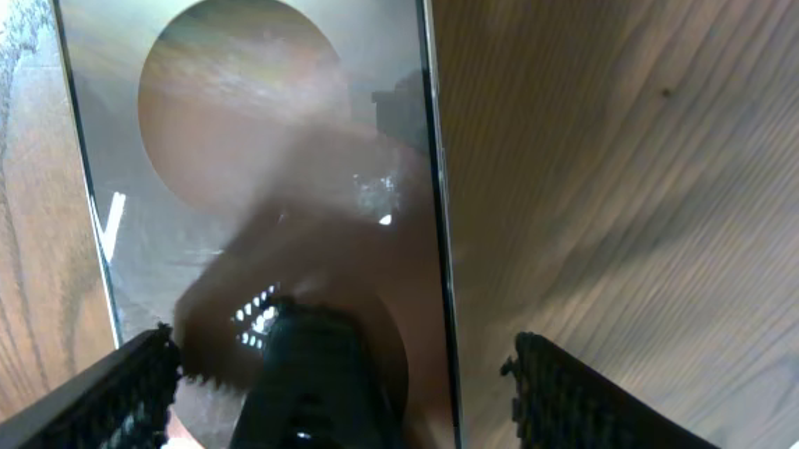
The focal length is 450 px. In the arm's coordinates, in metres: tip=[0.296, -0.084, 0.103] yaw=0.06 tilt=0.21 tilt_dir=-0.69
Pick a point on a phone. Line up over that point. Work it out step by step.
Phone: at (248, 56)
Spot straight below the gripper: (311, 126)
Gap right in the image ≈ -0.022 m
Gap up in the image ≈ 0.029 m
Image right, in the arm's axes = (cos(yaw), sin(yaw)) = (cos(0.06), sin(0.06)) = (0.998, 0.060)
Image up, in the arm's axes = (-sin(yaw), cos(yaw)) = (-0.060, 0.998)
Move = gap right × image right + gap up × image up = -0.022 × (0.998, 0.060) + 0.029 × (-0.060, 0.998) = (-0.024, 0.028) m
Goal = tip + move = (0.296, -0.084) + (-0.024, 0.028) = (0.272, -0.056) m
Length of the move = √((-0.024)² + 0.028²) = 0.037 m
Lined up already (within 0.02 m)? 0.037 ≥ 0.02, so no
